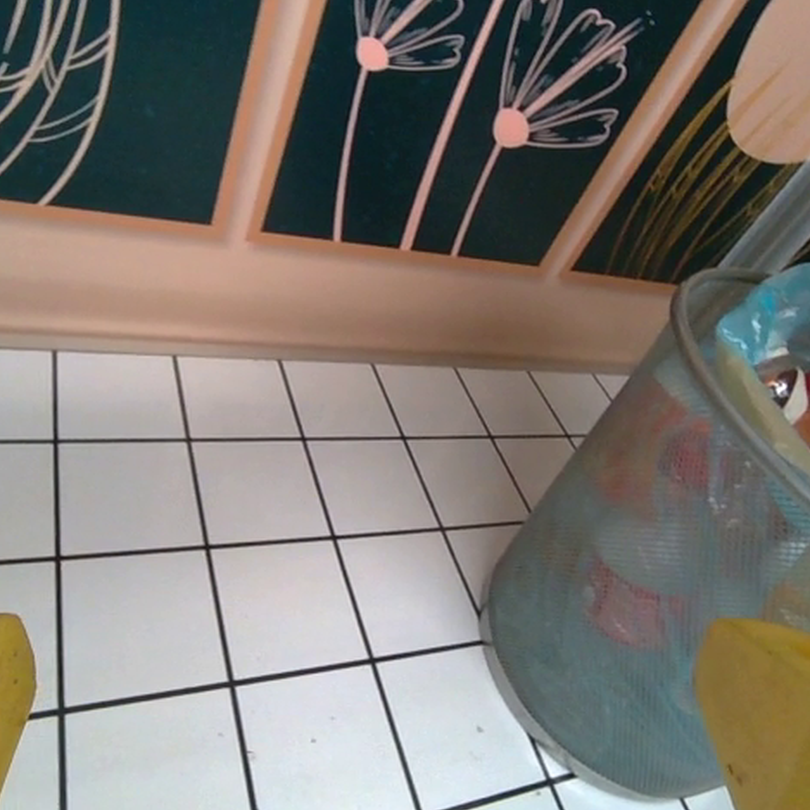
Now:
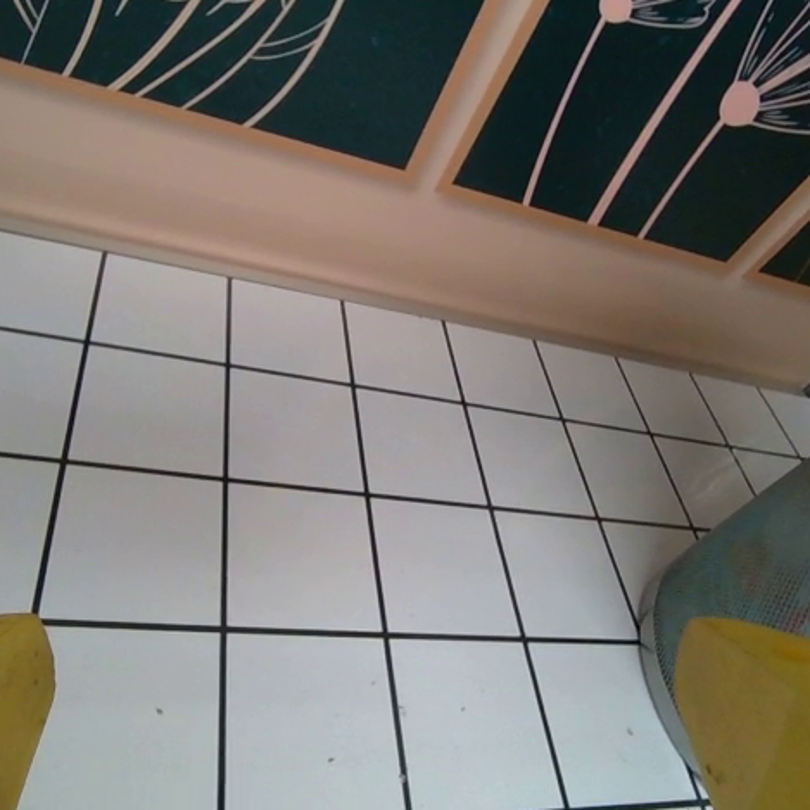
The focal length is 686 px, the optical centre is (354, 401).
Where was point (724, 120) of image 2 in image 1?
[500, 143]
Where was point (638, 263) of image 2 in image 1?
[457, 278]
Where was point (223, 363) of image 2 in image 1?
[51, 440]
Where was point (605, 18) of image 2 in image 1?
[366, 67]
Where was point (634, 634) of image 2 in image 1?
[478, 634]
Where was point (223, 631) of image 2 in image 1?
[61, 713]
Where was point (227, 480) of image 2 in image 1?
[59, 559]
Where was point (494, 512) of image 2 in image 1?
[338, 541]
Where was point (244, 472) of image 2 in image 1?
[77, 547]
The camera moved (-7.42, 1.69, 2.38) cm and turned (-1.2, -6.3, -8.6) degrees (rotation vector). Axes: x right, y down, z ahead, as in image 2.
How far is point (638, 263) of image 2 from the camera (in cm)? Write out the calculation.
Match in image 1: (457, 278)
Lens distortion: small
With the camera's turn undone = (457, 278) rotated by (1.2, 6.3, 8.6) degrees = (555, 283)
Disparity in x = 555 - 638 = -83 px
Pixels from centre = 555 - 354 = 201 px
Depth = (focal length · move right - pixels from centre · move ahead) / disparity = (686 · (-7.42) - 201 · 2.38) / (-83) = (-5090.12 - 478.38) / (-83) = -5568.5 / (-83) = 67.1 cm
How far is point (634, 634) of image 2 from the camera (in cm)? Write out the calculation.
Match in image 1: (478, 634)
Lens distortion: small
With the camera's turn undone = (478, 634) rotated by (1.2, 6.3, 8.6) degrees = (520, 645)
Disparity in x = 520 - 634 = -114 px
Pixels from centre = 520 - 354 = 166 px
Depth = (focal length · move right - pixels from centre · move ahead) / disparity = (686 · (-7.42) - 166 · 2.38) / (-114) = (-5090.12 - 395.08) / (-114) = -5485.2 / (-114) = 48.1 cm
